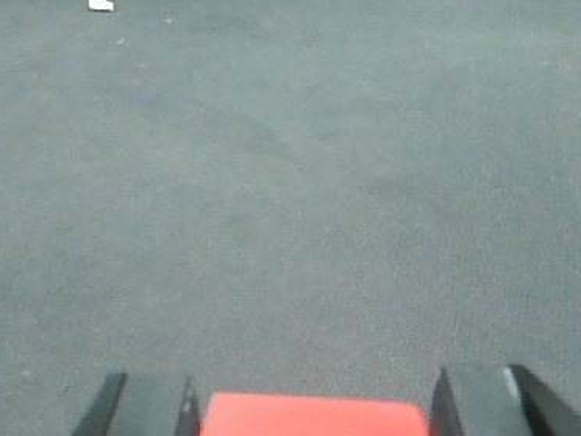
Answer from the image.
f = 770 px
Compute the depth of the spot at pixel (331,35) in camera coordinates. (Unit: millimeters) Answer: The camera is 861 millimeters from the spot at pixel (331,35).
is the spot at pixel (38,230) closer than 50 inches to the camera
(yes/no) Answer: Yes.
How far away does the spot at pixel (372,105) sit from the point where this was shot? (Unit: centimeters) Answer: 73.1 centimeters.
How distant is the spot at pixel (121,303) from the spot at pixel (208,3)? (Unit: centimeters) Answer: About 53.3 centimeters apart.
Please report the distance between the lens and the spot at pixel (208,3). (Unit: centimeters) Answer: The camera is 95.6 centimeters from the spot at pixel (208,3).
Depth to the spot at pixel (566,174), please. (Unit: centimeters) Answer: The depth is 61.9 centimeters.
